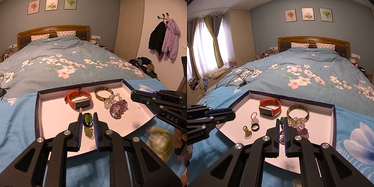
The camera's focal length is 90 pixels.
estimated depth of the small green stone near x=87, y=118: 12.4 cm
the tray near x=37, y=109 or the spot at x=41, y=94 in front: the tray near x=37, y=109
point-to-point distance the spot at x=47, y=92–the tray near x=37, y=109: 6.7 cm
